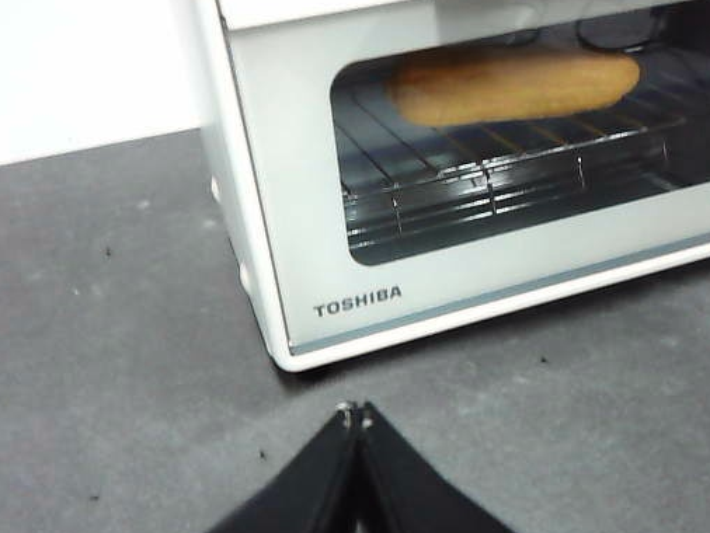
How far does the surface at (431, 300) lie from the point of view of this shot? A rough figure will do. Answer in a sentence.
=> Along the camera's viewing axis, the surface at (431, 300) is 30 centimeters out.
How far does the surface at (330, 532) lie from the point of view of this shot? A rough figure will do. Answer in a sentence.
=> Along the camera's viewing axis, the surface at (330, 532) is 9 centimeters out.
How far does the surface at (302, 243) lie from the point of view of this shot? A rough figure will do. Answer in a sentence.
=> Along the camera's viewing axis, the surface at (302, 243) is 26 centimeters out.
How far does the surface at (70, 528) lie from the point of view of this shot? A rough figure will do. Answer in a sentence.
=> Along the camera's viewing axis, the surface at (70, 528) is 26 centimeters out.
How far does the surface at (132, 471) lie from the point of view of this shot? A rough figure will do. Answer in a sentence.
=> Along the camera's viewing axis, the surface at (132, 471) is 28 centimeters out.
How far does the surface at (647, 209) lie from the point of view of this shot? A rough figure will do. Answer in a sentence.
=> Along the camera's viewing axis, the surface at (647, 209) is 31 centimeters out.
